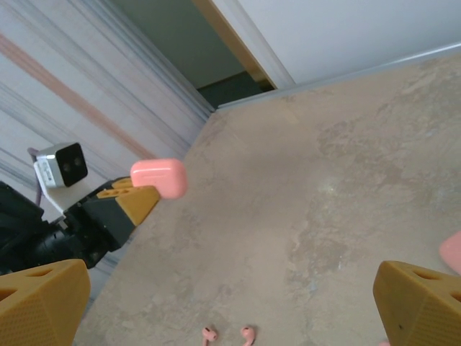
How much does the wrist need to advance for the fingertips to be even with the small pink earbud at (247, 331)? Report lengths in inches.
6.5 inches

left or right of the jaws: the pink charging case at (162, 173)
Left

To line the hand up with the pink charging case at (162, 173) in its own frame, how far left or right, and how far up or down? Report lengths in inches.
Left: 2.8 inches, then down: 2.4 inches

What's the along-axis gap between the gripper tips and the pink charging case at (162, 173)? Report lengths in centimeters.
18.9 centimeters

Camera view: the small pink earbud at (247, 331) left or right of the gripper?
Right

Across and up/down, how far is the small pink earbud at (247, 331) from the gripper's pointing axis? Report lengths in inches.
Right: 0.8 inches, then down: 11.0 inches

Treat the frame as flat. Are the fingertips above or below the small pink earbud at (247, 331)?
Above

